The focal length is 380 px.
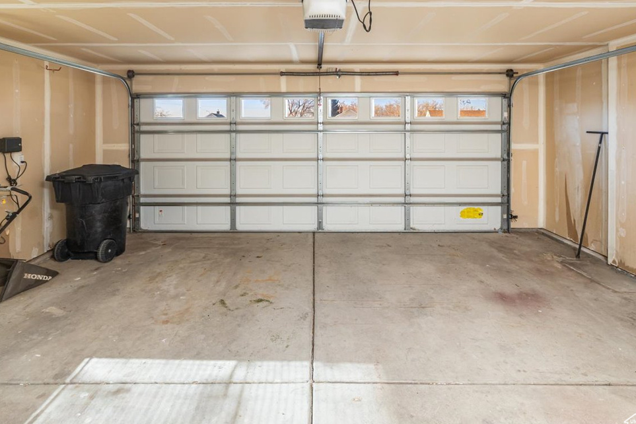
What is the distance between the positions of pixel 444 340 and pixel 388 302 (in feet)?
2.40

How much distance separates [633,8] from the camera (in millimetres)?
3386

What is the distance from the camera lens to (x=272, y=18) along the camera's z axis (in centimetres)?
375

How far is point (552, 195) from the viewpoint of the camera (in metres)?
5.82

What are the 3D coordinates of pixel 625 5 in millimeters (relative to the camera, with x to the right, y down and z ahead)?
(2645, -1776, 3313)

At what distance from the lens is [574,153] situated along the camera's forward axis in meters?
5.23

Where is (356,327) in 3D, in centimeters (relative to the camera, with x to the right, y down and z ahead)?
(30, 89, 291)

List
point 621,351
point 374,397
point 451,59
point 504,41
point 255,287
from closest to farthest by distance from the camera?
point 374,397, point 621,351, point 255,287, point 504,41, point 451,59

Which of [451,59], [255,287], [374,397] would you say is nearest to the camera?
[374,397]

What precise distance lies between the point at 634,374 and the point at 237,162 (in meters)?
5.24

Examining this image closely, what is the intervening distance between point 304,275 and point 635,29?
4314 mm

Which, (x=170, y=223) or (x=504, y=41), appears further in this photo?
(x=170, y=223)

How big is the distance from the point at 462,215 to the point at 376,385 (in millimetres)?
4492

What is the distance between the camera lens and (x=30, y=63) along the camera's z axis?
4.36 metres

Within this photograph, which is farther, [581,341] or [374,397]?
[581,341]

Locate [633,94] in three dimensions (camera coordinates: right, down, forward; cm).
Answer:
(332, -124, 405)

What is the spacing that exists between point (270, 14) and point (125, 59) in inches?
117

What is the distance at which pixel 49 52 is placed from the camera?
4.85 meters

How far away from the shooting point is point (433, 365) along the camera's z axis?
7.85 ft

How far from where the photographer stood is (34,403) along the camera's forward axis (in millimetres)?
2004

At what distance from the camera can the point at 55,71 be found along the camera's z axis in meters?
4.82

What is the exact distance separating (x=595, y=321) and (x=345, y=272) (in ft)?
7.36

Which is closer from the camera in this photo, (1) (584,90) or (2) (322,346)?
(2) (322,346)
